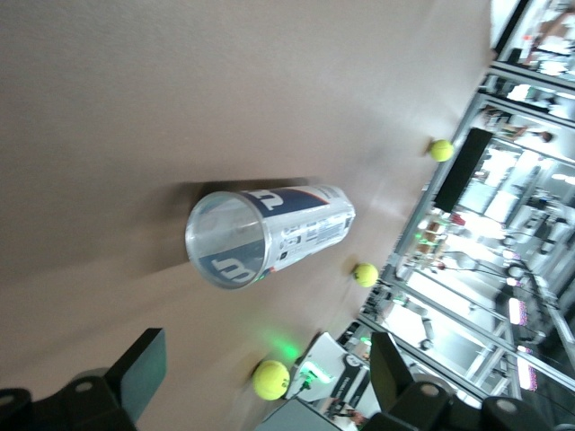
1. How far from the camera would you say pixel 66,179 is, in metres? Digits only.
0.182
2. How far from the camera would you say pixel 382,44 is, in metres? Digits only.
0.426
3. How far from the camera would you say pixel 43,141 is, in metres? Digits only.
0.164
